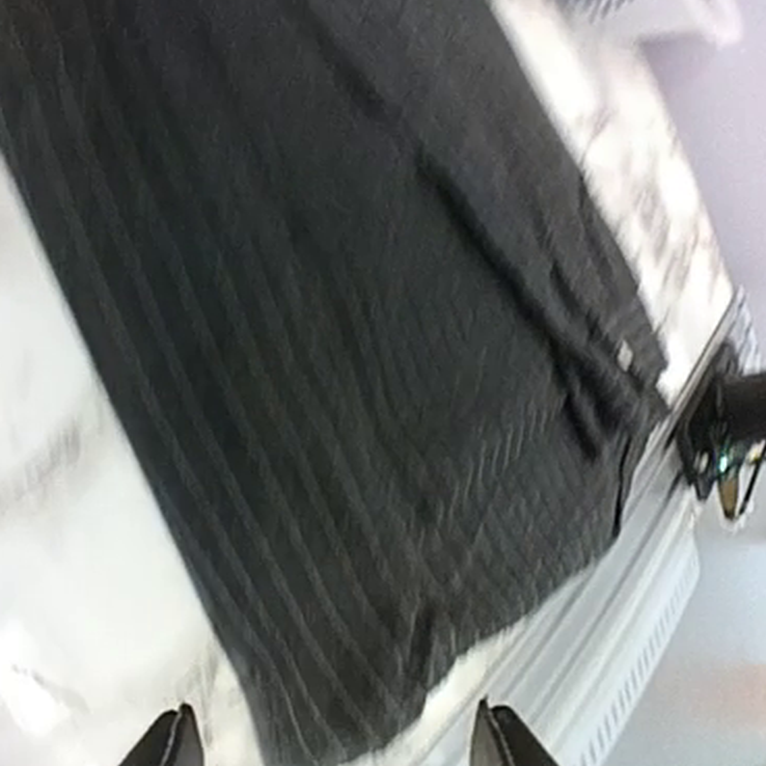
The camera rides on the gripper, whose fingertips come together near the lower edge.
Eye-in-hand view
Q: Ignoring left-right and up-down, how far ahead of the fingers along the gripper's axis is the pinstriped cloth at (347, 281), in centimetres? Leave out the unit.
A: 19.0
